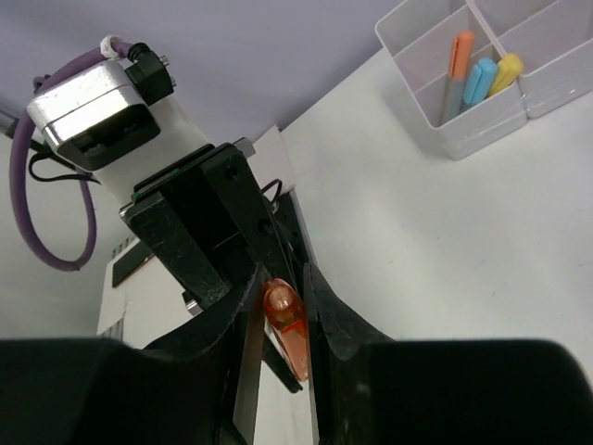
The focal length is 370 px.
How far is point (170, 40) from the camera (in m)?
0.586
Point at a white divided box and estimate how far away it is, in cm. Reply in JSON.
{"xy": [548, 32], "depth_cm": 37.5}
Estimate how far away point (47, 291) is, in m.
1.028
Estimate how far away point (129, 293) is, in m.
0.822
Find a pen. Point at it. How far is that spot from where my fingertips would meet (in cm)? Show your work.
Where the fingertips would meet: at (285, 272), depth ≈ 14.9 cm
Pen: at (464, 39), depth ≈ 36.1 cm
Ahead = object depth − fingertip depth = 36.1 − 14.9 = 21.2 cm
Right of the fingertips ≈ 17.1 cm
Down from the fingertips ≈ -20.4 cm
Straight-line distance = √(ahead² + right² + down²) = √(21.2² + 17.1² + (-20.4)²) = 34.0 cm
